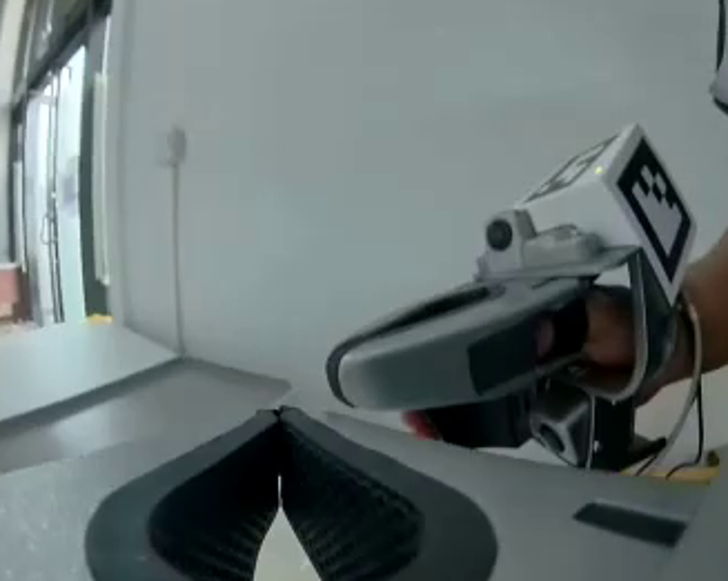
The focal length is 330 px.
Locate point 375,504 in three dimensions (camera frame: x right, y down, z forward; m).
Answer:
(0.005, 0.050, 0.076)

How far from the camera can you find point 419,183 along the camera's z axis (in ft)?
1.698

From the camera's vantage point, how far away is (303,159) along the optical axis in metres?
0.590

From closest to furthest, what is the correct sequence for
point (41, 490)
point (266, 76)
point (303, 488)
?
point (303, 488) < point (41, 490) < point (266, 76)

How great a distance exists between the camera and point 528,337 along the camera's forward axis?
0.134 m

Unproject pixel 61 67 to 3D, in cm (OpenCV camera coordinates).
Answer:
(-253.3, -193.3, 174.0)

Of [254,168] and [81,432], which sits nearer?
[81,432]

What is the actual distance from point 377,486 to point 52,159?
3234 millimetres

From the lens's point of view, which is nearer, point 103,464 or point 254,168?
point 103,464

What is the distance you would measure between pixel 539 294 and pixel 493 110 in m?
0.421

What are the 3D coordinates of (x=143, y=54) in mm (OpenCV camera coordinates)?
(-645, -734, 729)

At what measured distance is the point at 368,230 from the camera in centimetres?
56.6

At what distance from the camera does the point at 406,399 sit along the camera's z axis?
0.131 metres

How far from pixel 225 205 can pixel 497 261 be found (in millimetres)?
635

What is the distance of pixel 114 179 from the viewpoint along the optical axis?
0.827 metres

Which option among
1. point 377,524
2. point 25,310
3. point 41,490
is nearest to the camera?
point 377,524

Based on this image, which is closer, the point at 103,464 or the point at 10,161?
the point at 103,464

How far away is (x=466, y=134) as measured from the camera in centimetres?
47.6

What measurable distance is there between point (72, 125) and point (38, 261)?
1440mm

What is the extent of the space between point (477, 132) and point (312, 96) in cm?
30.5

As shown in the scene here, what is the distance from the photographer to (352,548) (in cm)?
8.4

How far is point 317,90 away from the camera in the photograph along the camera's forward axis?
0.556m

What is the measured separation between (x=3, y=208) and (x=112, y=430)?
4709 mm
